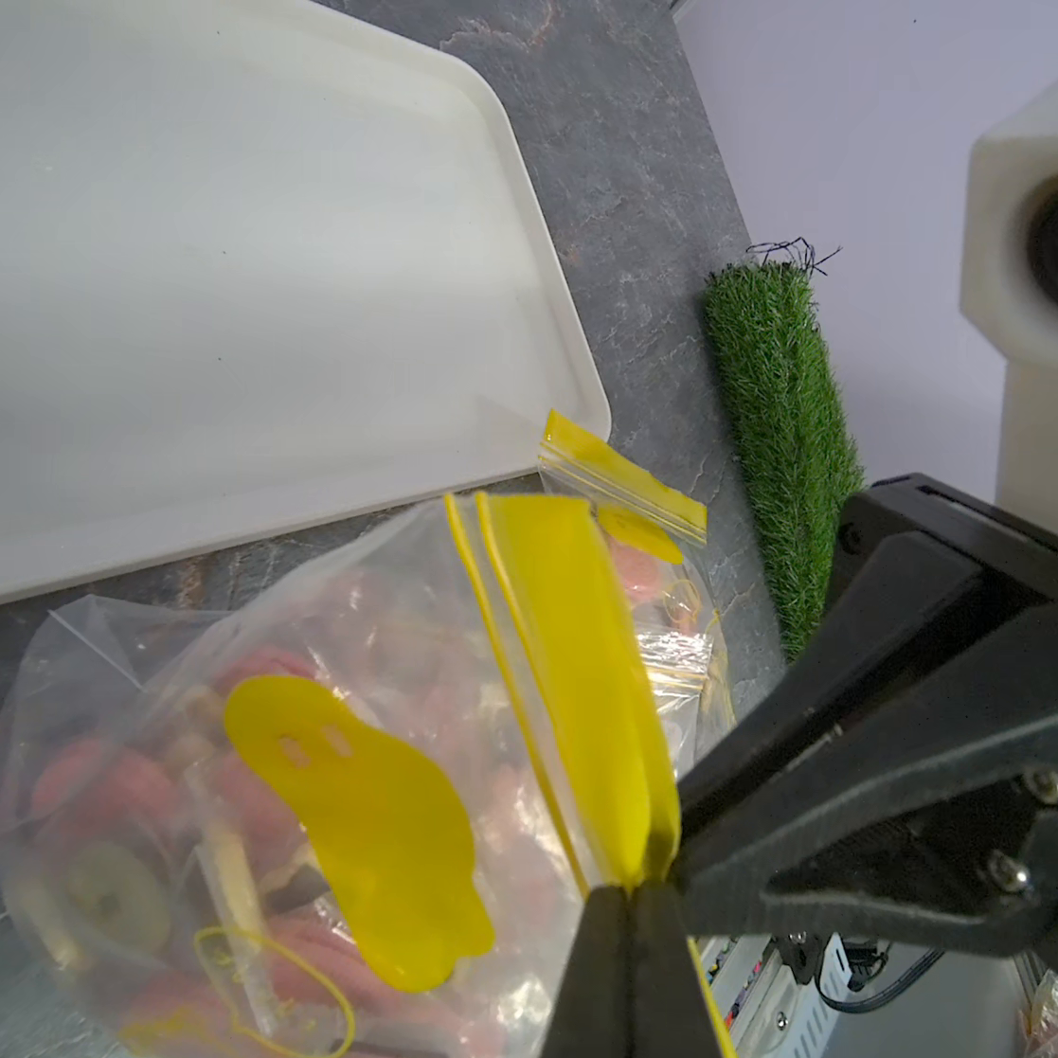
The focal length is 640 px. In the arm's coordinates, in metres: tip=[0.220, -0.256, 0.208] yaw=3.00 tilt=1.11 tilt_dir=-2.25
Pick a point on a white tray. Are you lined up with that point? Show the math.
White tray: at (135, 294)
Where the gripper would land if it went straight down: (213, 887)
Gap right in the image ≈ -0.070 m
Gap up in the image ≈ 0.187 m
Image right, in the arm's axes = (cos(yaw), sin(yaw)) = (cos(3.00), sin(3.00)) = (-0.990, 0.141)
Image up, in the arm's axes = (-sin(yaw), cos(yaw)) = (-0.141, -0.990)
Move = gap right × image right + gap up × image up = -0.070 × (-0.990, 0.141) + 0.187 × (-0.141, -0.990) = (0.043, -0.195) m
New position = tip + move = (0.220, -0.256) + (0.043, -0.195) = (0.263, -0.451) m
Length of the move = √(0.043² + (-0.195)²) = 0.200 m
Lined up (within 0.02 m)? 0.200 ≥ 0.02, so no
